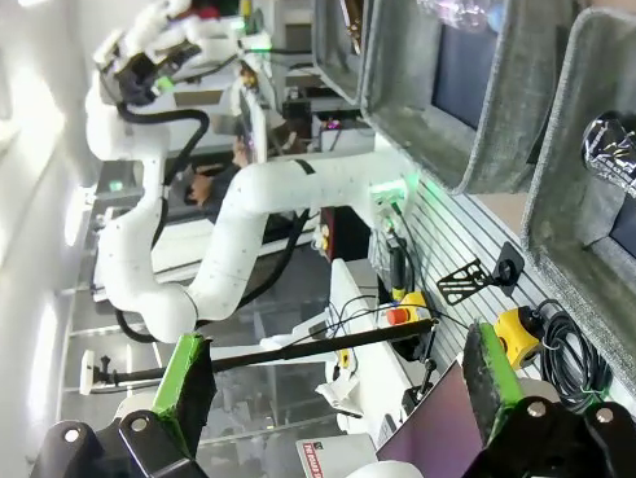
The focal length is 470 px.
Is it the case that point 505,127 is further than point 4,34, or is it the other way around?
point 4,34

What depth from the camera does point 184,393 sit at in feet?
0.38

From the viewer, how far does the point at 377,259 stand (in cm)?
126.6

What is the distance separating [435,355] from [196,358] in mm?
1003

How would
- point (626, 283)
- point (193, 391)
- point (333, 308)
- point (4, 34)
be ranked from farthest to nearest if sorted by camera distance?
1. point (4, 34)
2. point (333, 308)
3. point (626, 283)
4. point (193, 391)

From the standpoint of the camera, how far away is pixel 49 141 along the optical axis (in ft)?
11.67

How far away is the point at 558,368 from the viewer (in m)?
0.63

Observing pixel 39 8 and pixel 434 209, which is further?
pixel 39 8

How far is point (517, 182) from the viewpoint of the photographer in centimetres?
42.0

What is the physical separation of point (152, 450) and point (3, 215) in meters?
3.35

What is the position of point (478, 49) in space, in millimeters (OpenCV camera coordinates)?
(192, -226, 512)

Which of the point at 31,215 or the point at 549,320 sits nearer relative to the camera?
the point at 549,320

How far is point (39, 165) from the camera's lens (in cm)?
334.5

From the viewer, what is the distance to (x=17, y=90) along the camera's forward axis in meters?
2.98

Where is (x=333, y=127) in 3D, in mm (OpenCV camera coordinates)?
(88, -639, 2660)

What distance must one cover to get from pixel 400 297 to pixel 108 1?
167.80 inches

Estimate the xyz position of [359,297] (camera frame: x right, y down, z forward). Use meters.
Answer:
(0.108, 0.153, 1.229)

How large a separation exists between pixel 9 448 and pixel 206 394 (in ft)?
9.88

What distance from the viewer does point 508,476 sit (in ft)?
0.26

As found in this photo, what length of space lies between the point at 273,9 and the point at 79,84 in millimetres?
2984

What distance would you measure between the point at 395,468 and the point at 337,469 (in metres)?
0.75

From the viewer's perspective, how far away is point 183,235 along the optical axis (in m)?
3.65

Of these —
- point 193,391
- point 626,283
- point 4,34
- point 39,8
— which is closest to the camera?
point 193,391
